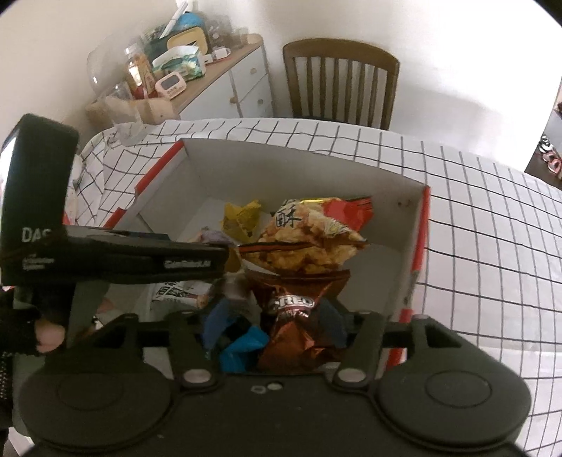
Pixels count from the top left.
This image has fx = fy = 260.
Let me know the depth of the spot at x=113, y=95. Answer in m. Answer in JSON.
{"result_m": 0.415}
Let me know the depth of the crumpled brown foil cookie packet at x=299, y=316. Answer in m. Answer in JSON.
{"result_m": 0.170}
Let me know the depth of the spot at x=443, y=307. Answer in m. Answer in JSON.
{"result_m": 0.229}
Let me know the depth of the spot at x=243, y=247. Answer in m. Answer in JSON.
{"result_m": 0.208}
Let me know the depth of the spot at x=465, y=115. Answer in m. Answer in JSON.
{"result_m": 0.761}
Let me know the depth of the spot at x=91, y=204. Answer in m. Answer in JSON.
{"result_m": 0.400}
